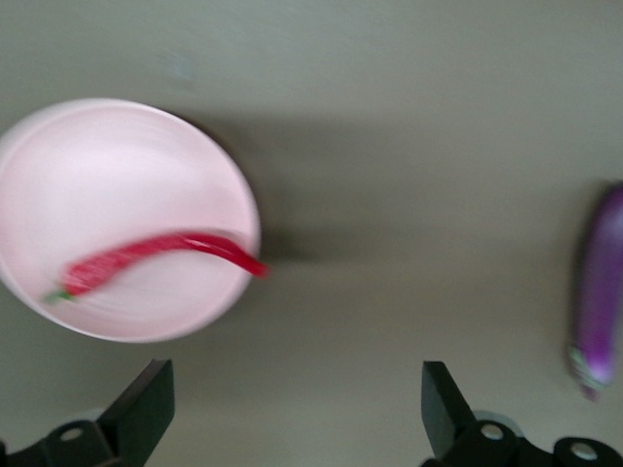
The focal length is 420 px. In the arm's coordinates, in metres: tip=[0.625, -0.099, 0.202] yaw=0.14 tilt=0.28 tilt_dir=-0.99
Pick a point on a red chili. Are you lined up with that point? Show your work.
Red chili: pixel (164, 242)
Spot straight below the gripper: (282, 201)
Offset right in the image ≈ -0.098 m
Offset up in the image ≈ -0.023 m
Image right, in the arm's axes = (cos(yaw), sin(yaw)) = (cos(0.14), sin(0.14)) = (0.990, 0.140)
Image up, in the arm's axes = (-sin(yaw), cos(yaw)) = (-0.140, 0.990)
Move = offset right · image right + offset up · image up = -0.098 · (0.990, 0.140) + (-0.023) · (-0.140, 0.990) = (-0.094, -0.036) m
Target = tip + move = (0.625, -0.099) + (-0.094, -0.036) = (0.531, -0.135) m
Length of the move = √((-0.094)² + (-0.036)²) = 0.101 m
Lined up (within 0.02 m)? 0.101 ≥ 0.02, so no
